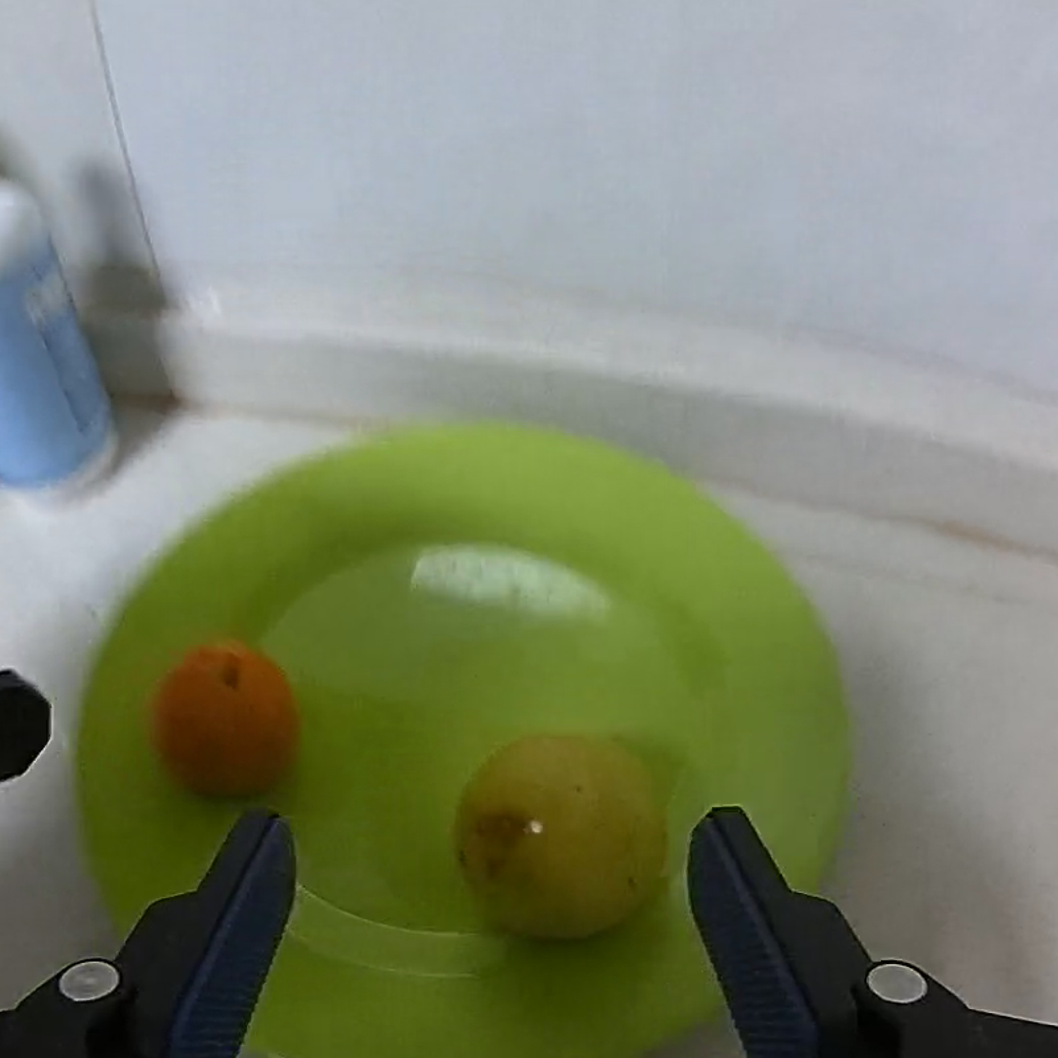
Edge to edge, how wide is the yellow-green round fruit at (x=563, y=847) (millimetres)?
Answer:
46
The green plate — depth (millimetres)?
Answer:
263
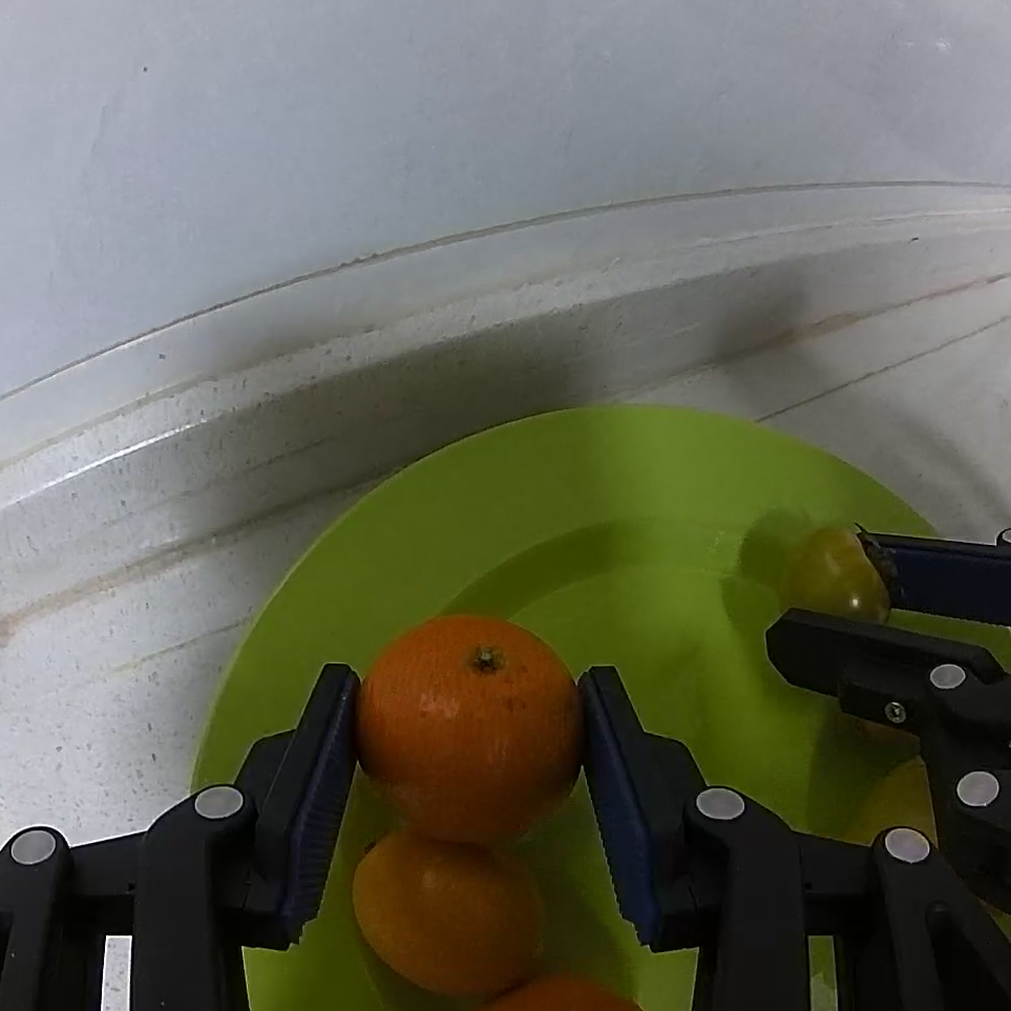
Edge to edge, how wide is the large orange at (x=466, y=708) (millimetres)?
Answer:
37
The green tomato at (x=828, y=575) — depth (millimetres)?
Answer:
128
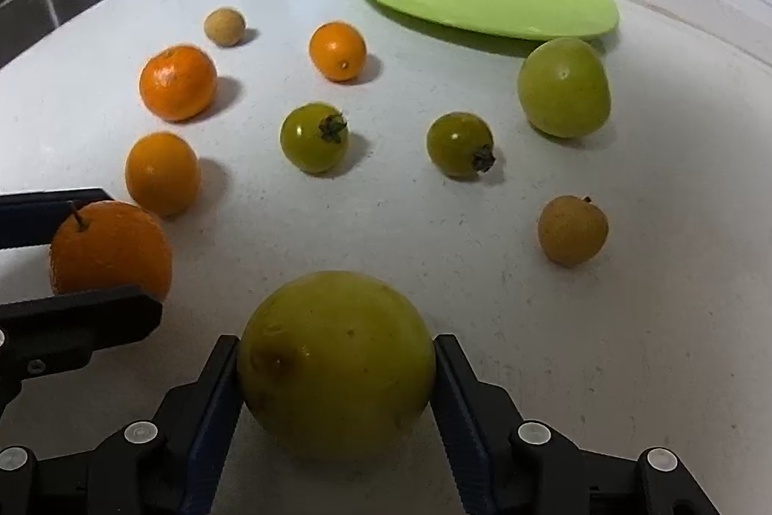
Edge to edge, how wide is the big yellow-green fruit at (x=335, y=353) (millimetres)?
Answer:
44
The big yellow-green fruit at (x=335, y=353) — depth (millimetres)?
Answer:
90
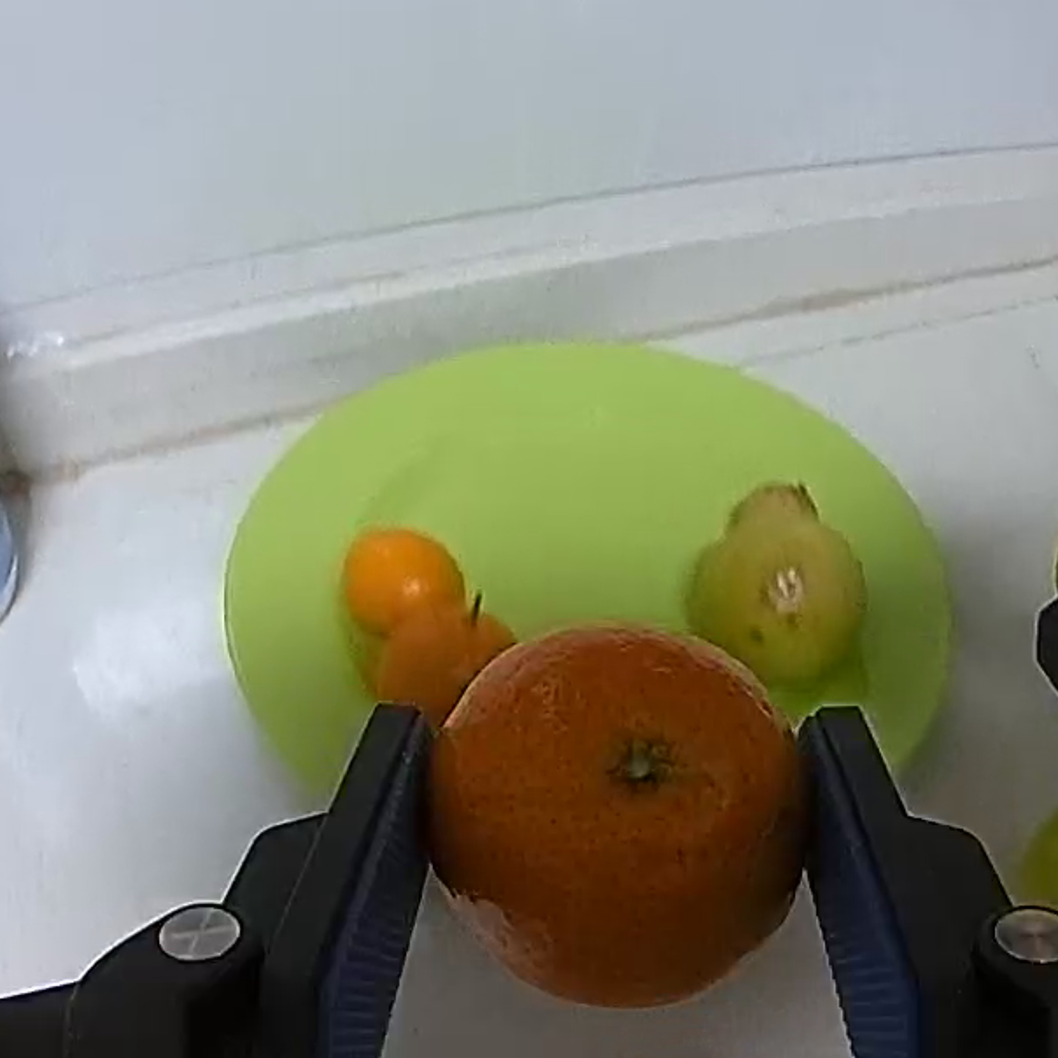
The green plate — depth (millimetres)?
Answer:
371
